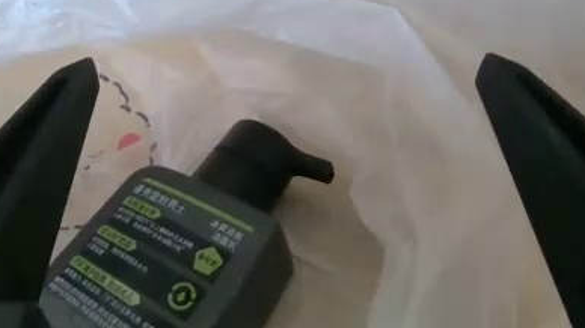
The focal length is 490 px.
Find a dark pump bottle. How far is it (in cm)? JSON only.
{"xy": [171, 271], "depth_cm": 15.4}
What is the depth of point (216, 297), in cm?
14.6
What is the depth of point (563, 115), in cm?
9.5
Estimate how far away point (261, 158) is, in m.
0.186
